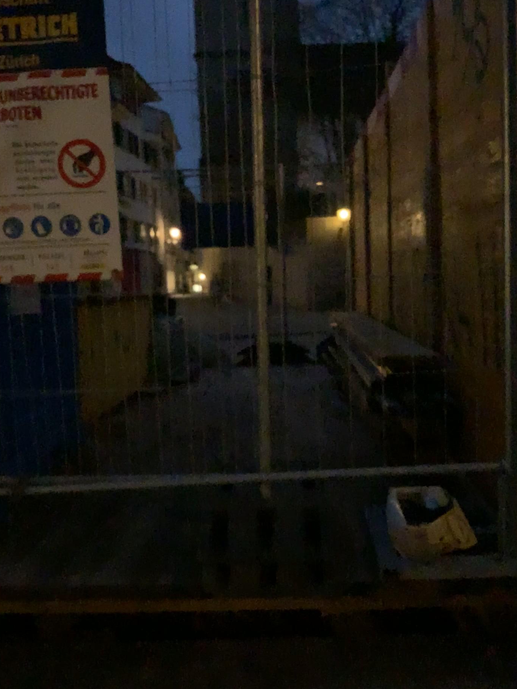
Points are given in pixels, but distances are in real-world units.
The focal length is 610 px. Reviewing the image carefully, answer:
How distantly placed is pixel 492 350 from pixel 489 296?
0.58 feet

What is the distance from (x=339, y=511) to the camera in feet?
7.62

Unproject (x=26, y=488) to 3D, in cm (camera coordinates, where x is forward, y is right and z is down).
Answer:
(189, -72, 45)

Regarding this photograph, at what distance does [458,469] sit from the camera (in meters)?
1.83

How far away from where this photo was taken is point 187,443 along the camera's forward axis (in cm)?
337

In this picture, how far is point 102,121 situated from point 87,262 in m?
0.42

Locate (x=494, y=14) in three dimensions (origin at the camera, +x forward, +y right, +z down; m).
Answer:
(1.86, 0.73, -1.03)

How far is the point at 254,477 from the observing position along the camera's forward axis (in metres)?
1.91

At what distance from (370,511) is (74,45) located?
1.78 m

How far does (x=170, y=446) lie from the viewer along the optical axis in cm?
335

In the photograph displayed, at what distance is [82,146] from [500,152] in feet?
4.20

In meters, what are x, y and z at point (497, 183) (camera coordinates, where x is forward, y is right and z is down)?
(1.92, 0.76, -0.51)

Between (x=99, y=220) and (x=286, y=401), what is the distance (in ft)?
8.37

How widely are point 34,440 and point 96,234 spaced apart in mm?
959

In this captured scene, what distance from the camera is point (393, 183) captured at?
4113mm

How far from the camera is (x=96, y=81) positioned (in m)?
1.77

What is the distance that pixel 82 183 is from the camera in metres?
1.81

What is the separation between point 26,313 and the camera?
216cm
